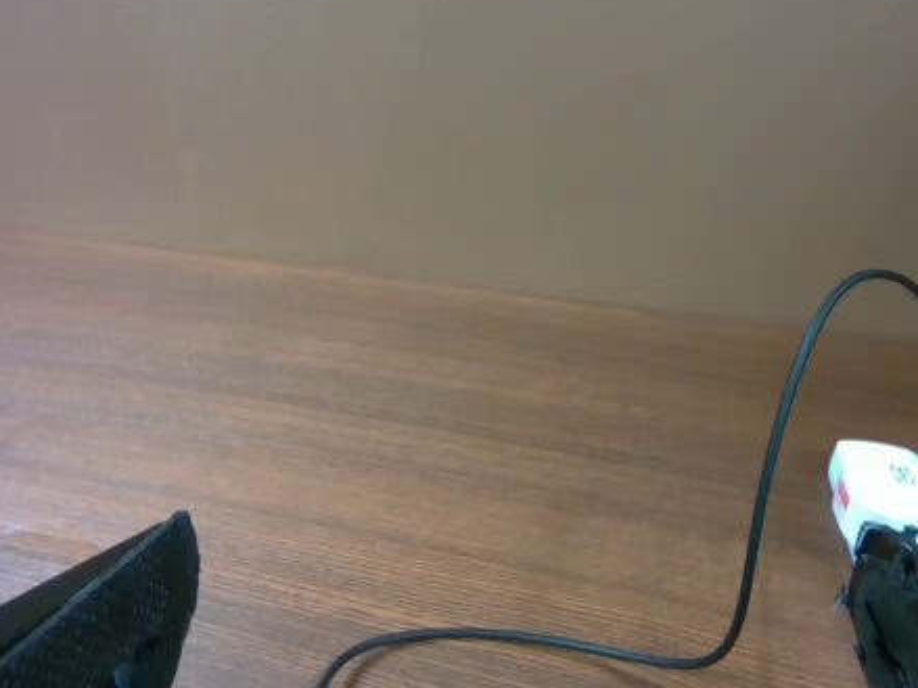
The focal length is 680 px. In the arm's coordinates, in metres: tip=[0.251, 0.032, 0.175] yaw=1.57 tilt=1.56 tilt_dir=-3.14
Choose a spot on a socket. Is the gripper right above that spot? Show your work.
Socket: at (910, 494)
Going straight down, the gripper lands: below the picture
Error right in the picture ≈ 0.187 m
Error up in the picture ≈ 0.182 m
Picture right, in the arm's axes = (cos(yaw), sin(yaw)) = (cos(1.57), sin(1.57)) = (0.001, 1.000)
Picture up, in the arm's axes = (-sin(yaw), cos(yaw)) = (-1.000, 0.001)
Move = error right × picture right + error up × picture up = 0.187 × (0.001, 1.000) + 0.182 × (-1.000, 0.001) = (-0.182, 0.187) m
Target = tip + move = (0.251, 0.032) + (-0.182, 0.187) = (0.069, 0.219) m
Length of the move = √((-0.182)² + 0.187²) = 0.261 m
Lined up (within 0.02 m)? 0.261 ≥ 0.02, so no
